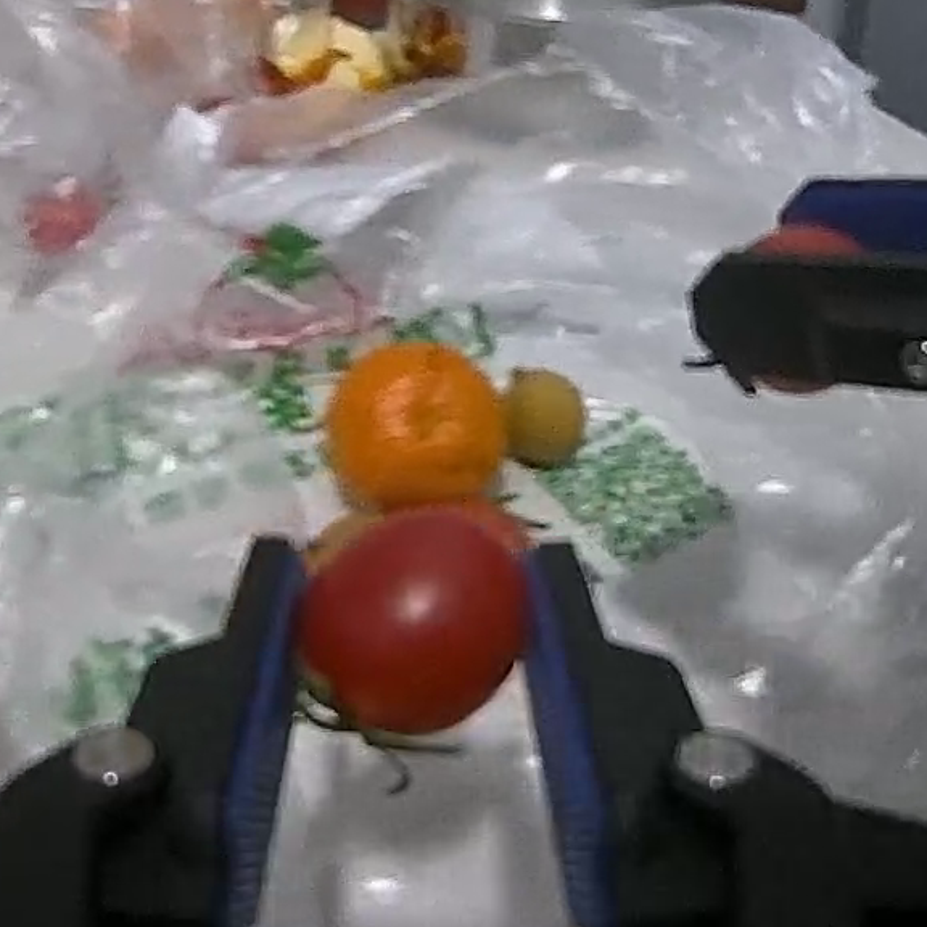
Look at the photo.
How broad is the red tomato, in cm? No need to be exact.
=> 3 centimetres
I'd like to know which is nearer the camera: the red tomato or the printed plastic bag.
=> the red tomato
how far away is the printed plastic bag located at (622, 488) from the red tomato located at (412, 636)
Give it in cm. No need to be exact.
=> 17 centimetres
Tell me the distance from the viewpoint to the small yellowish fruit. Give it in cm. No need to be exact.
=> 26 centimetres
